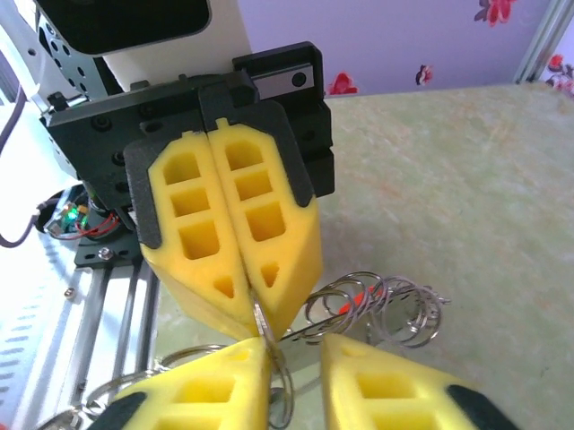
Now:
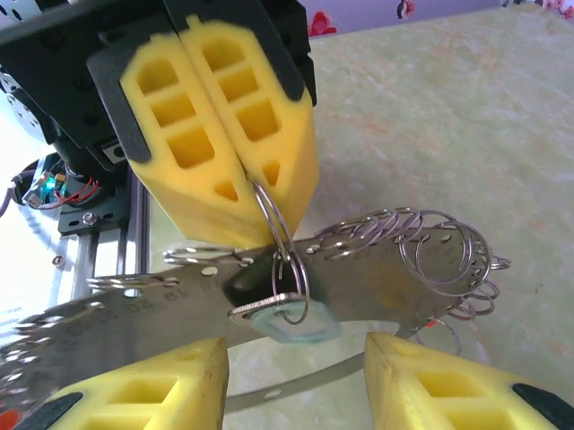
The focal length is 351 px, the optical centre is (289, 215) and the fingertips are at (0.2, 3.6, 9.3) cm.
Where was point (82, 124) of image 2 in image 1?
[114, 190]
